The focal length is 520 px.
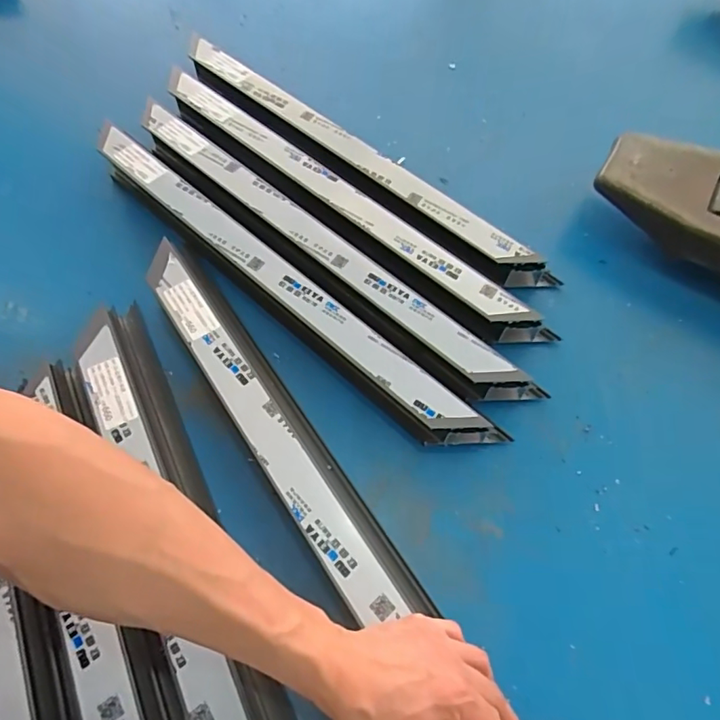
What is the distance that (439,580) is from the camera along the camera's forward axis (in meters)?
0.458

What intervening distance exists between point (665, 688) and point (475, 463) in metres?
0.237

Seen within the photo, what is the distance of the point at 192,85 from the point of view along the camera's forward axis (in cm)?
68.9

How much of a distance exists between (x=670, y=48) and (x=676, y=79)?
76 mm

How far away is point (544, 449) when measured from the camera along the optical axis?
51.6 cm

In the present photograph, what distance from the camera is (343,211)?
1.948ft

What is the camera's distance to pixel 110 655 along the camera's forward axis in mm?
389

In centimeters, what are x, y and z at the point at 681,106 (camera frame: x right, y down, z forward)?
(67.6, -53.2, 108.3)

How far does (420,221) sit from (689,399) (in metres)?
0.347

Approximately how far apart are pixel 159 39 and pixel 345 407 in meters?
0.730

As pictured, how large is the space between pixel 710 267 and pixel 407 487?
42.2 cm

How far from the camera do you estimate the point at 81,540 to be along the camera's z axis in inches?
10.09

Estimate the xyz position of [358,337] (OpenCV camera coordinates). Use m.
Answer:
(-0.002, -0.022, 0.512)

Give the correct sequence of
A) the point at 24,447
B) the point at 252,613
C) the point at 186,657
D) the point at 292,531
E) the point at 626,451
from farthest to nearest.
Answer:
the point at 626,451
the point at 292,531
the point at 186,657
the point at 252,613
the point at 24,447

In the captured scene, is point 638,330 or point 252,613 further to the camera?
point 638,330

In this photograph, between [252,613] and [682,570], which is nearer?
[252,613]

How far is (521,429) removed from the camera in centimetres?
52.3

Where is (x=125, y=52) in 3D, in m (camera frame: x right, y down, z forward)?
(-0.398, -0.521, 0.873)

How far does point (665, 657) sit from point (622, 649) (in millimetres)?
37

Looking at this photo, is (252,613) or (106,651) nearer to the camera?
(252,613)

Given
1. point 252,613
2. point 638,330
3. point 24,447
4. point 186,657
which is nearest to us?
point 24,447

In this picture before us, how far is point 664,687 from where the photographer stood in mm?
432

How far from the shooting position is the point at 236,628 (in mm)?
301
